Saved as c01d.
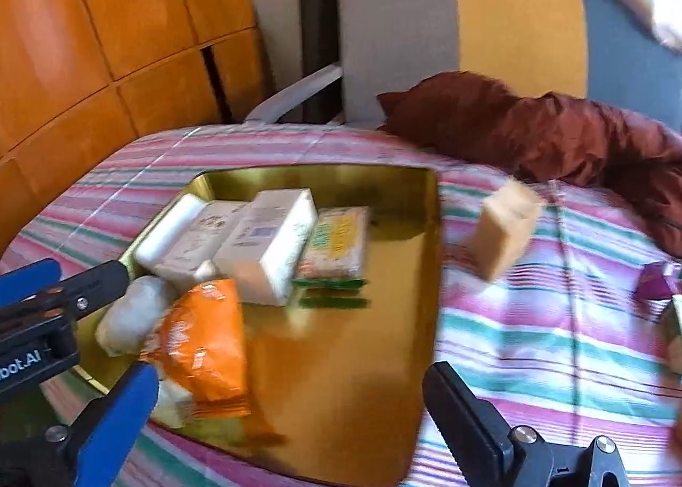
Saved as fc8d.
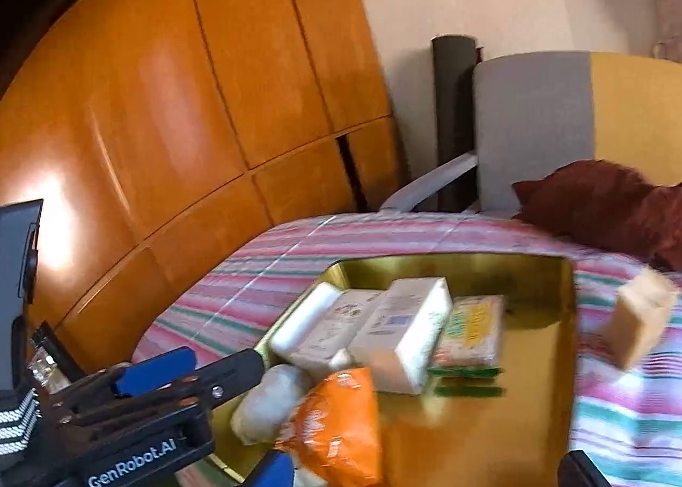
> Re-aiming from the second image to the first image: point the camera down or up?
down
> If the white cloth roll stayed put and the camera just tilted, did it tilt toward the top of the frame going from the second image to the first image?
no
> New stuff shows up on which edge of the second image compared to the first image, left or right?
left
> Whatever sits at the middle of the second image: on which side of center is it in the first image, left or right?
left
